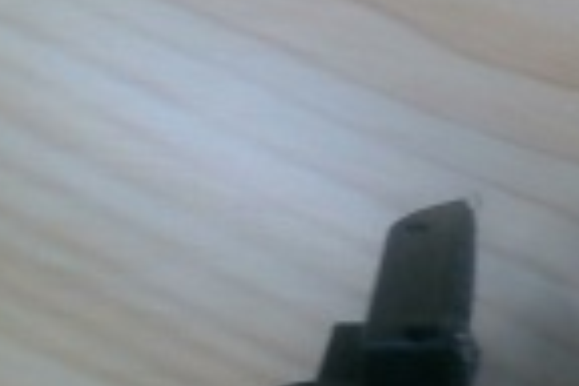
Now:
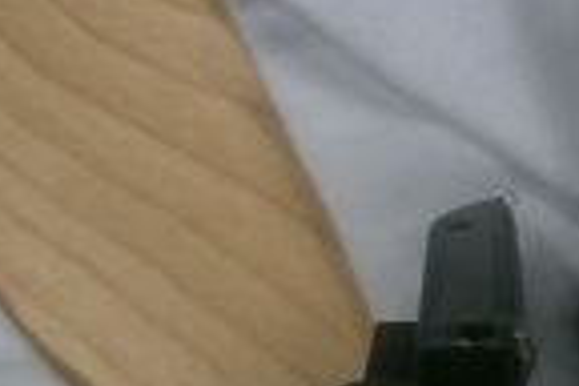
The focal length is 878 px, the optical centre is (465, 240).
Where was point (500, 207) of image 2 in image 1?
moved
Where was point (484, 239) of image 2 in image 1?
on the gripper
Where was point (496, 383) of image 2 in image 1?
on the gripper
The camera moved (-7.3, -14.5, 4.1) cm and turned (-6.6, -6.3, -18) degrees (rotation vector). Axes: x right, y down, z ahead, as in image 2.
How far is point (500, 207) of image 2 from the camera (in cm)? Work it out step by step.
In image 1: it moved, so can't triangulate
Estimated depth ≈ 9.6 cm
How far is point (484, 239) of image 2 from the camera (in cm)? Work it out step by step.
In image 1: it moves with the camera, so can't triangulate
Estimated depth ≈ 9.0 cm
